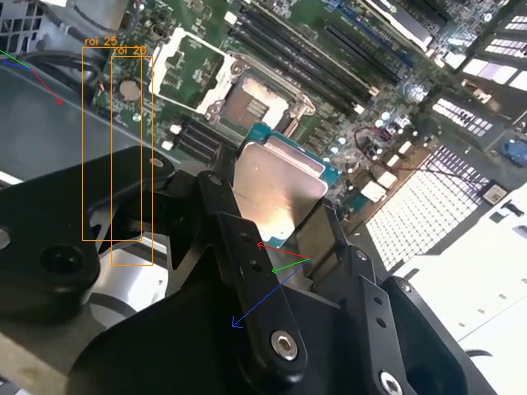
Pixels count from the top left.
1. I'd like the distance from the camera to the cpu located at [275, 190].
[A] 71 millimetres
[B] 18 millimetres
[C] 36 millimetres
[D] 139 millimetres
[D]
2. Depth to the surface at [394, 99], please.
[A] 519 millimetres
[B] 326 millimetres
[B]
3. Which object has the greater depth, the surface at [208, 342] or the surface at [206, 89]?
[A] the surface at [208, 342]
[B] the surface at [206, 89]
[B]
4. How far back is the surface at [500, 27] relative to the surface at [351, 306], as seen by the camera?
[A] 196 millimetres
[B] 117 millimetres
[A]
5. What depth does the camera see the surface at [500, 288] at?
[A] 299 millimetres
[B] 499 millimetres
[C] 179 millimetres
[B]
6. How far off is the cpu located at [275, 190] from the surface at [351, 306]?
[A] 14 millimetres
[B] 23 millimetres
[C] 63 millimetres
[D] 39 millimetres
[C]
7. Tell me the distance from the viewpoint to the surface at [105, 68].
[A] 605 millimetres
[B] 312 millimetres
[B]
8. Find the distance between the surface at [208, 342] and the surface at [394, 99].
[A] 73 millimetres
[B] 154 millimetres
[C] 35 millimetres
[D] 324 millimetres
[D]
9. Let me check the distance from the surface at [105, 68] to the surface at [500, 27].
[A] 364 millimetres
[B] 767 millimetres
[A]
